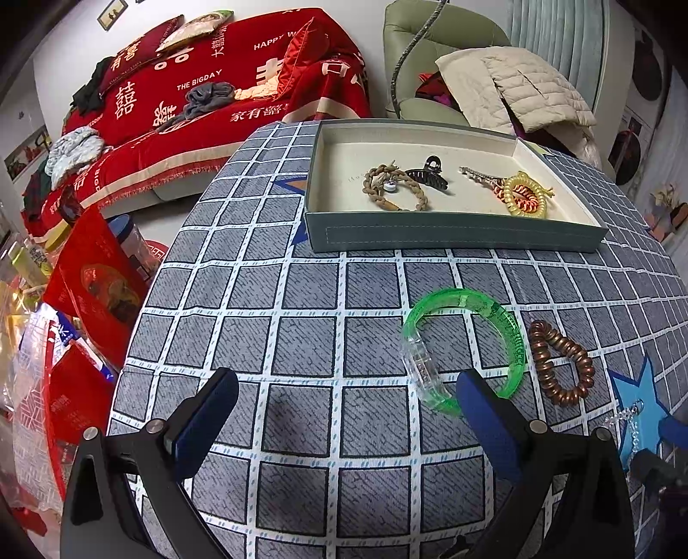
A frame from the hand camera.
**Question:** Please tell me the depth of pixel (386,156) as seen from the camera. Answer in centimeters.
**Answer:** 28.0 cm

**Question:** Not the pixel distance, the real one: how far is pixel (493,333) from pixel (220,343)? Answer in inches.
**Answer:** 6.7 in

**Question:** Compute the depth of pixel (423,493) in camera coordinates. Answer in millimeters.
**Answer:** 97 mm

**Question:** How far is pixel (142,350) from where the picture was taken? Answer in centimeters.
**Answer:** 14.3 cm

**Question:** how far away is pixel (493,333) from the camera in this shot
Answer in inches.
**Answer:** 5.8 in

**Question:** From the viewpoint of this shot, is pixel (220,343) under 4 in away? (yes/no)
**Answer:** no

